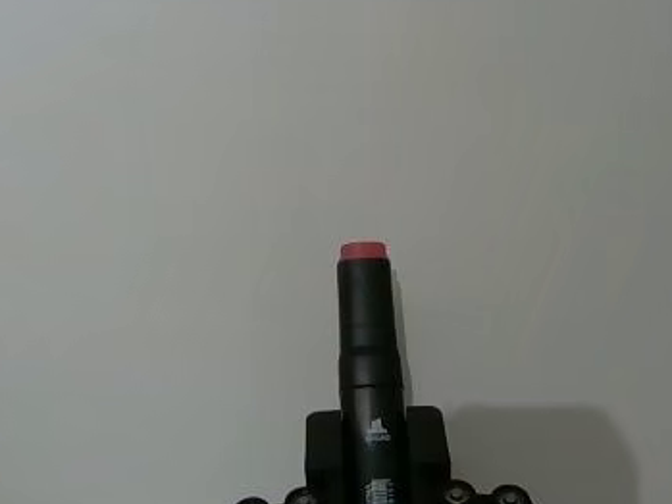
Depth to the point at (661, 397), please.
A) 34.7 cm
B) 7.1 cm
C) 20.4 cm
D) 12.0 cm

C

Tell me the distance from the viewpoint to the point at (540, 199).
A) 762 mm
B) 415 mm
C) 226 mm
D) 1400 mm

C

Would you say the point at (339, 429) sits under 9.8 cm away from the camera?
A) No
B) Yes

A

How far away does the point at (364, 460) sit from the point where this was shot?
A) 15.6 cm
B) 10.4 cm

A

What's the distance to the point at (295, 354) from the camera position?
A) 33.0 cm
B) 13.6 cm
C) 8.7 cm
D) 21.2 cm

D

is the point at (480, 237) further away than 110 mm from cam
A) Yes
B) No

A

